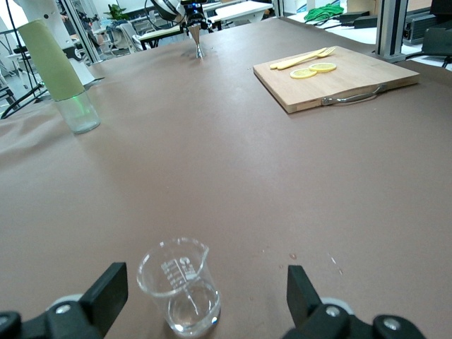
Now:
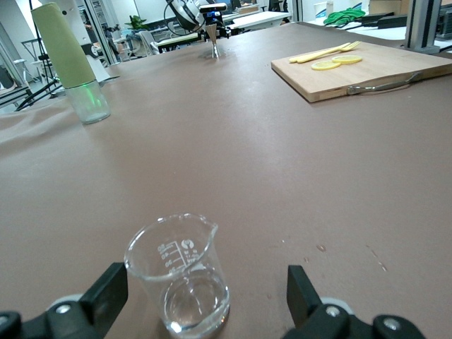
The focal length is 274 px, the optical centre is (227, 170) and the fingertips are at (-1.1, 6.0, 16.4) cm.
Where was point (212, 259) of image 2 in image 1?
[205, 271]
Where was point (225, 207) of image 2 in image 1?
[214, 221]
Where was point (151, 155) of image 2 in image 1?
[144, 168]
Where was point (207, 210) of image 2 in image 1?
[198, 224]
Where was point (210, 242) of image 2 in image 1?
[204, 261]
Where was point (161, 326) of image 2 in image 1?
[166, 326]
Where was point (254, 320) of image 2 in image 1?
[240, 318]
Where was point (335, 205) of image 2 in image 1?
[306, 217]
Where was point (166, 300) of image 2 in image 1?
[169, 306]
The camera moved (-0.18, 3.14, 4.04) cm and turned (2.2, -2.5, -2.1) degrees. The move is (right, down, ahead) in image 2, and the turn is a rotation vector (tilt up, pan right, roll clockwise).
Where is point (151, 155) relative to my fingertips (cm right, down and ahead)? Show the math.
Match in image 1: (144, 168)
Lens distortion: small
With the camera's turn undone = (144, 168) rotated by (-2.2, 2.5, 2.1) degrees = (157, 176)
Parallax in y = 176 − 155 = 21 px
Pixels from centre = 176 − 170 = 6 px
Depth = (focal length × move down − pixels from centre × move ahead) ÷ parallax = (274 × 3.14 − 6 × 4.04) ÷ 21 = (860.36 − 24.24) ÷ 21 = 836.12 ÷ 21 = 39.8 cm
Right of the camera = (x − centre x) × depth ÷ focal length = (151 − 227) × 39.8 ÷ 274 = -11.0 cm
Down from the camera = (y − centre y) × depth ÷ focal length = (155 − 170) × 39.8 ÷ 274 = -2.2 cm
From the fingertips = (right, down, depth) − fingertips = (-11.0, -2.2, 39.8) − (-1.1, 6.0, 16.4) = (-9.9, -8.2, 23.4) cm
Is that point where the fingertips would close? no
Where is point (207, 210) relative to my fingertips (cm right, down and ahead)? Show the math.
Match in image 1: (198, 224)
Lens distortion: small
With the camera's turn undone = (198, 224) rotated by (-2.2, 2.5, 2.1) degrees = (208, 234)
Parallax in y = 234 − 210 = 24 px
Pixels from centre = 234 − 170 = 64 px
Depth = (focal length × move down − pixels from centre × move ahead) ÷ parallax = (274 × 3.14 − 64 × 4.04) ÷ 24 = (860.36 − 258.56) ÷ 24 = 601.8 ÷ 24 = 25.1 cm
Right of the camera = (x − centre x) × depth ÷ focal length = (207 − 227) × 25.1 ÷ 274 = -1.8 cm
Down from the camera = (y − centre y) × depth ÷ focal length = (210 − 170) × 25.1 ÷ 274 = 3.7 cm
From the fingertips = (right, down, depth) − fingertips = (-1.8, 3.7, 25.1) − (-1.1, 6.0, 16.4) = (-0.7, -2.3, 8.7) cm
Is that point where the fingertips would close? no
